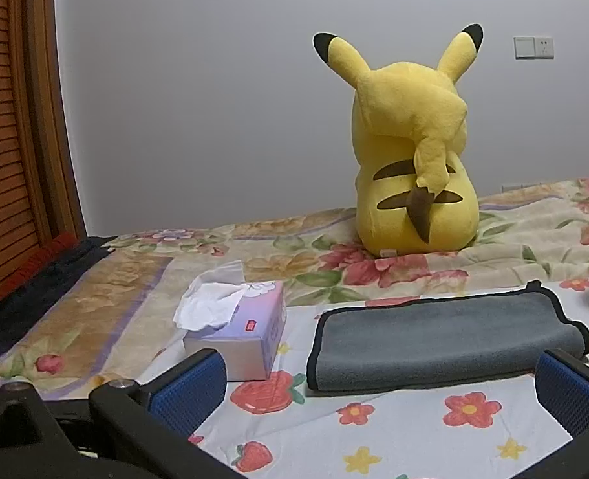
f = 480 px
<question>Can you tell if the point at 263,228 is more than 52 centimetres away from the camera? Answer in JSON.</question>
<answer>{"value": true}</answer>
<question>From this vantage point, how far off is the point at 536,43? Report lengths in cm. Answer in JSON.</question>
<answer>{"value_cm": 167.2}</answer>
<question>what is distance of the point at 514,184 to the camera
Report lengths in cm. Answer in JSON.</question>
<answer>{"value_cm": 186.6}</answer>
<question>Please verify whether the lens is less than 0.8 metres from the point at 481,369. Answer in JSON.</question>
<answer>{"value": true}</answer>
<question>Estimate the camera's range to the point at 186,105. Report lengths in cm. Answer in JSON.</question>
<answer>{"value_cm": 190.5}</answer>
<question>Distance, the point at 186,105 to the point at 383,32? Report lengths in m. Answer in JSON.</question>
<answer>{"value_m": 0.842}</answer>
